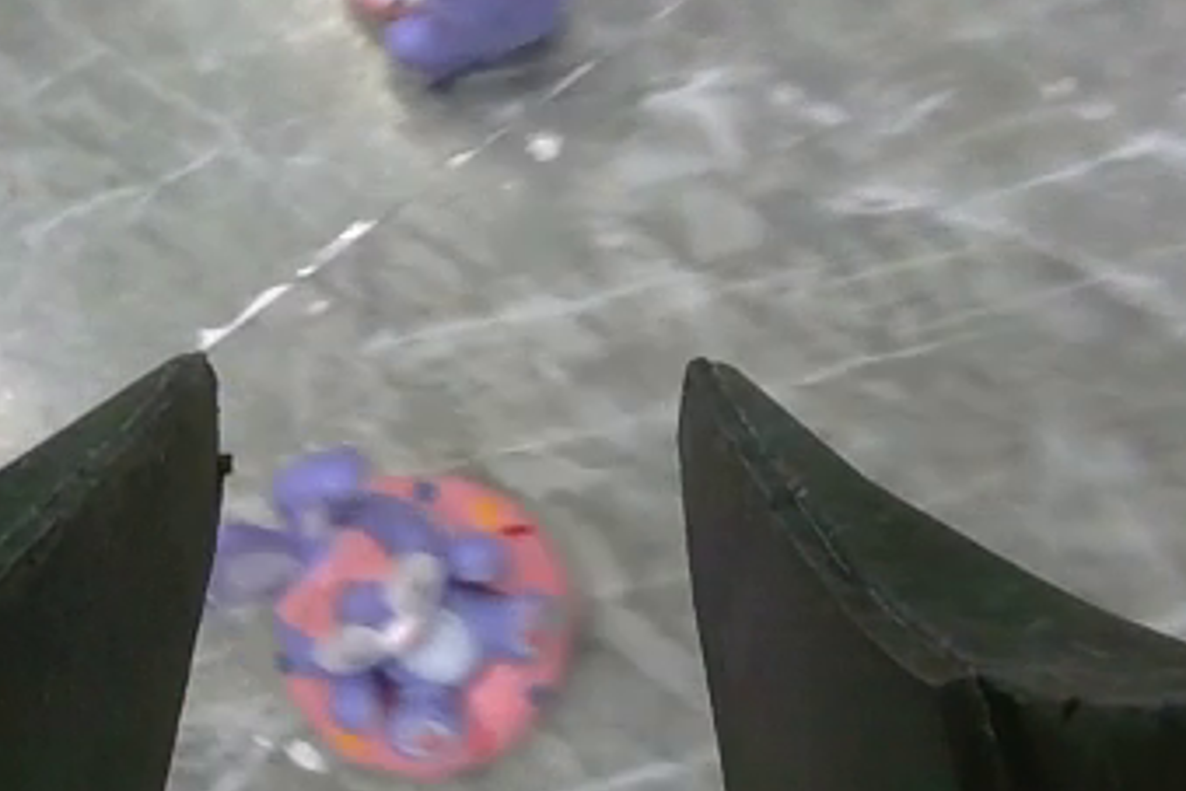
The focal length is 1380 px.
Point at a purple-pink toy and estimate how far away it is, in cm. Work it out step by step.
Position in the image: (418, 596)
Opposite edges: (299, 464), (513, 740)
Size in pixels = √((513 − 299)² + (740 − 464)²) = 349 px
Actual size ≈ 7.2 cm
Distance from the camera = focal length × actual size / size in pixels = 1380 × 7.2 / 349 = 28.5 cm
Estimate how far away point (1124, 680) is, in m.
0.065
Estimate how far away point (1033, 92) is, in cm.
31.9
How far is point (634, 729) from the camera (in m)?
0.301
